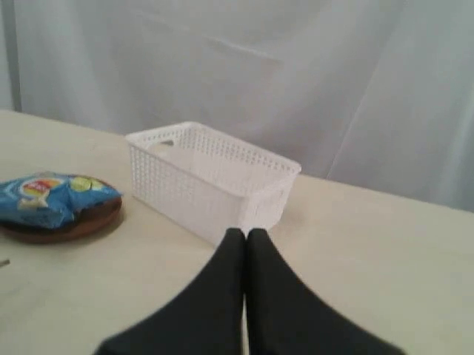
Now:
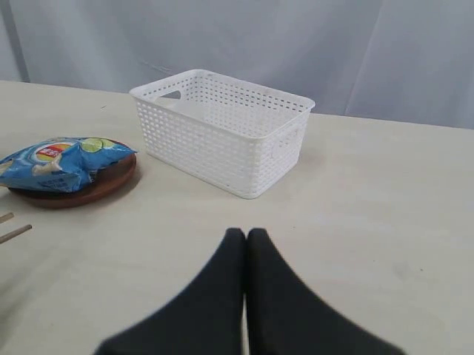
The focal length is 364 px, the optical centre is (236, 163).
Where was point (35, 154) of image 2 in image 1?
[22, 187]
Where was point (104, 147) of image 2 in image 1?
[92, 188]
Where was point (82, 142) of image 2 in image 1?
[71, 180]
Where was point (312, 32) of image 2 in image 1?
[303, 99]
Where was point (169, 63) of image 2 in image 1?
[165, 110]
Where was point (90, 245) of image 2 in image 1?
[64, 286]
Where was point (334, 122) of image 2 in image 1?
[317, 186]
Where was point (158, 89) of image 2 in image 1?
[152, 137]
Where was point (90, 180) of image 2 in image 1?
[73, 219]
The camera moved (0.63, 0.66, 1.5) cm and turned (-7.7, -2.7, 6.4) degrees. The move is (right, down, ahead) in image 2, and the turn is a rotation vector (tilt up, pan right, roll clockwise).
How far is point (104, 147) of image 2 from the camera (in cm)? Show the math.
Same point in image 1: (92, 188)
Lens distortion: small
Corrected for the turn = (92, 188) rotated by (7.7, 2.7, -6.4) degrees = (113, 154)
Parallax in x = 113 - 104 = 9 px, too small to triangulate
Depth by eye ~ 43.6 cm
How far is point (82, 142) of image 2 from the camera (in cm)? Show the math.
Same point in image 1: (71, 180)
Lens distortion: small
Corrected for the turn = (71, 180) rotated by (7.7, 2.7, -6.4) degrees = (91, 148)
Parallax in x = 91 - 82 = 9 px, too small to triangulate
Depth by eye ~ 43.5 cm
